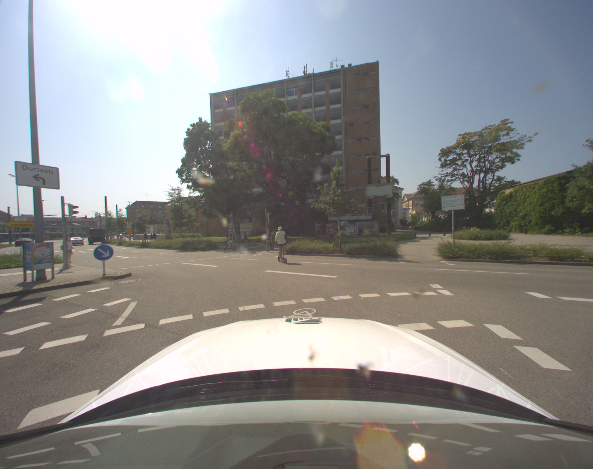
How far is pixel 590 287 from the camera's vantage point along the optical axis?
5771 mm

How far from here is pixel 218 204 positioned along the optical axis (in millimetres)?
25091

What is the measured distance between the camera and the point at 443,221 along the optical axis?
135ft

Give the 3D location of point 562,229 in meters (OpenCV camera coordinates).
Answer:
(26.08, -0.38, 22.06)

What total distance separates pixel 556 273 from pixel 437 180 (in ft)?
117

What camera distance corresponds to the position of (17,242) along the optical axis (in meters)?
37.9

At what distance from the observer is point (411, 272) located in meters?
8.23

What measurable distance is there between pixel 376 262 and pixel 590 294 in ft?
21.9

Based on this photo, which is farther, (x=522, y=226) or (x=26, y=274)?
(x=522, y=226)

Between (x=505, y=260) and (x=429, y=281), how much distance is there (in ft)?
22.2

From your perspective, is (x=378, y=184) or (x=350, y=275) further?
(x=378, y=184)

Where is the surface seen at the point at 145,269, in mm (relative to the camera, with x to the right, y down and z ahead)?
(-7052, 1651, 10109)

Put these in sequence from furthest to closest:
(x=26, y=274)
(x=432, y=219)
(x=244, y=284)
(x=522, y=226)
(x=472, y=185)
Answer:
1. (x=432, y=219)
2. (x=472, y=185)
3. (x=522, y=226)
4. (x=26, y=274)
5. (x=244, y=284)

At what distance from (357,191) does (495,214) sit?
25.7 metres

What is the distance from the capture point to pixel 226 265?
37.0ft

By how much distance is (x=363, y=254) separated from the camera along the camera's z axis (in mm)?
13841

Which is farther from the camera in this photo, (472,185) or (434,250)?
(472,185)

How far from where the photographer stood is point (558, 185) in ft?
72.3

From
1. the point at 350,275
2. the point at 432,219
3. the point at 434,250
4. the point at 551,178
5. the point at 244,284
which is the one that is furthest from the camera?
the point at 432,219

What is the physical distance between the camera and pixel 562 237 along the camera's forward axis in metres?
19.0

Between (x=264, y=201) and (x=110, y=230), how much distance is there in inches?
1597

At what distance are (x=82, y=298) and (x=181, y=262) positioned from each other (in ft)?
24.7

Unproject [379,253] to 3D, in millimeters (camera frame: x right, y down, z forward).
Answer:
(4644, 1189, 13130)
